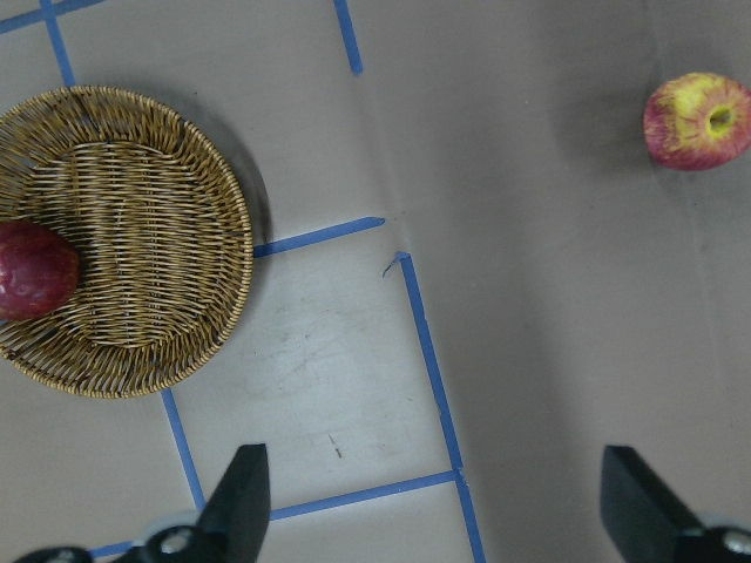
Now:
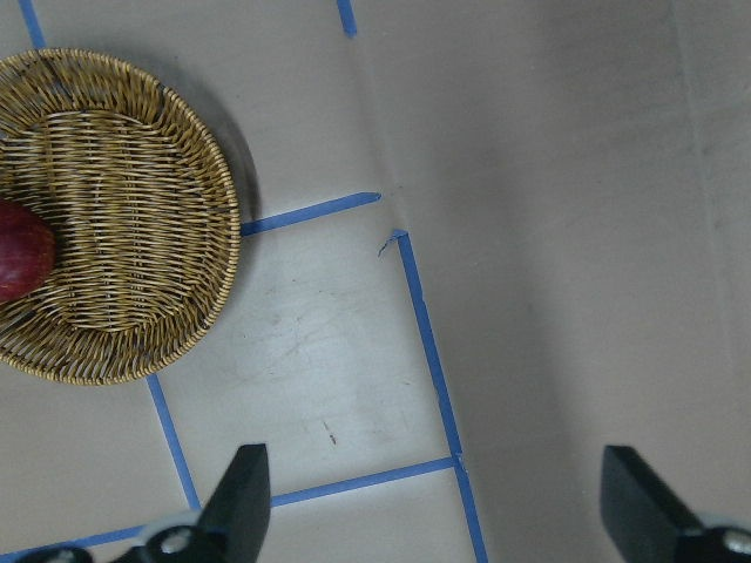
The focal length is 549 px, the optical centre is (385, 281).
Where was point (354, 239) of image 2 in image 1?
[360, 261]
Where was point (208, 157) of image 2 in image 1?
[224, 185]
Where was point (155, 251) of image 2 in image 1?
[172, 272]
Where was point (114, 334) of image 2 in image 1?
[132, 350]
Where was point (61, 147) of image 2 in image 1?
[87, 175]
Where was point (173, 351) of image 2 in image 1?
[187, 366]
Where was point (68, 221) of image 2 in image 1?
[92, 243]
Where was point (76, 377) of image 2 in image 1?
[96, 390]
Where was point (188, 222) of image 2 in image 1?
[203, 244]
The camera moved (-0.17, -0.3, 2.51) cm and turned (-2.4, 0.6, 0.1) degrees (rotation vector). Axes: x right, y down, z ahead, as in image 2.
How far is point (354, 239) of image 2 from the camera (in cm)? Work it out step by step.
Match in image 1: (360, 261)
Lens distortion: small
Corrected for the turn = (360, 261) rotated by (2.4, -0.6, -0.1) degrees = (354, 238)
Parallax in y = 238 - 239 = -1 px, too small to triangulate
Estimated depth ≈ 44.2 cm
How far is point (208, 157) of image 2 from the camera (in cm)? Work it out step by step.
Match in image 1: (224, 185)
Lens distortion: small
Corrected for the turn = (224, 185) rotated by (2.4, -0.6, -0.1) degrees = (216, 161)
Parallax in x = 216 - 208 = 8 px, too small to triangulate
Estimated depth ≈ 40.3 cm
